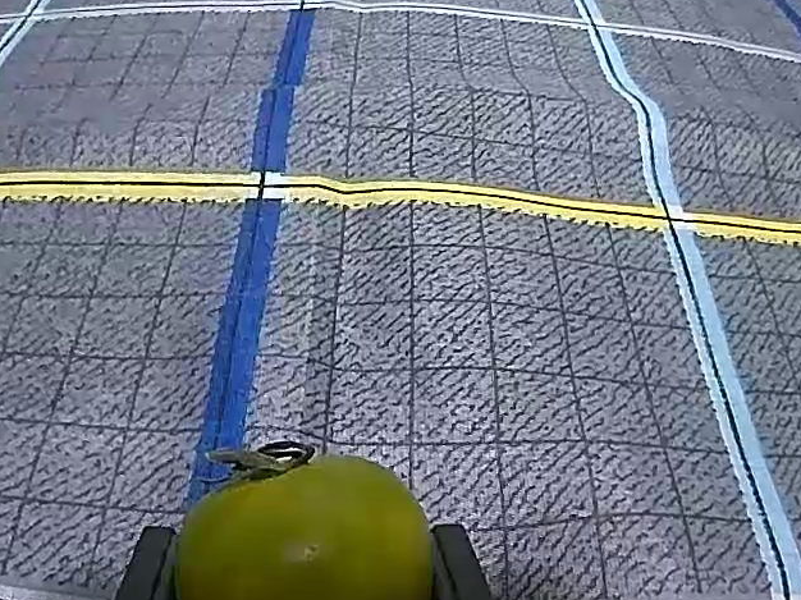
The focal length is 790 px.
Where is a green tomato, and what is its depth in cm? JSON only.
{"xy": [301, 563], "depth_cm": 9.7}
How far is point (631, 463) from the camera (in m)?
0.14
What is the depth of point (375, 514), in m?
0.10
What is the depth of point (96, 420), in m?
0.15
